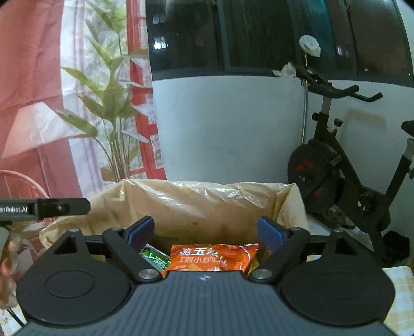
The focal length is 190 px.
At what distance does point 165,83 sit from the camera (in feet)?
3.216

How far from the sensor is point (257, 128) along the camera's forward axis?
1.265 meters

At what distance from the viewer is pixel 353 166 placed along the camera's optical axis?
1.046 metres

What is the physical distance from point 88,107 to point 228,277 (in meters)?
0.627

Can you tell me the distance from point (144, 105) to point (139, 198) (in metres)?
0.493

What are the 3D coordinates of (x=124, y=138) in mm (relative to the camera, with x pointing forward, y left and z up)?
(647, 296, 107)

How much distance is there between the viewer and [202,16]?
3.497 feet

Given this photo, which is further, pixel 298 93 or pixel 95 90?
pixel 298 93

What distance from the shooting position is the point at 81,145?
503mm

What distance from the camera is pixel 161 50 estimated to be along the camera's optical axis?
1.059 meters

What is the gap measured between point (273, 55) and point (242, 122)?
0.669 m

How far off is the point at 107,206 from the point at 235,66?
4.165 ft

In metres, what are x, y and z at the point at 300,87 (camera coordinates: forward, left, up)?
(1.304, -0.743, 0.631)

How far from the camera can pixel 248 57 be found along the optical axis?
1.242m

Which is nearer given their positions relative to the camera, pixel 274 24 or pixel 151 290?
pixel 151 290

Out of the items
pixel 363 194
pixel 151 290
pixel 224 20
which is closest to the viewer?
pixel 151 290

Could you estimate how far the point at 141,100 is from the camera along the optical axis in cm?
68.5

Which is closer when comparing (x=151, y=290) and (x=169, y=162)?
(x=151, y=290)

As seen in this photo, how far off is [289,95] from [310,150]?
46.9 centimetres

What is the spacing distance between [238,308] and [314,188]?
1271 mm

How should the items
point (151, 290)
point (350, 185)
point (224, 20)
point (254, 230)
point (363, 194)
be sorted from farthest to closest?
point (224, 20)
point (350, 185)
point (363, 194)
point (254, 230)
point (151, 290)

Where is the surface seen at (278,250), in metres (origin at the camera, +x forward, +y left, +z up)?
(0.071, -0.030, -0.034)

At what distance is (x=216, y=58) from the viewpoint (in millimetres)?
1195
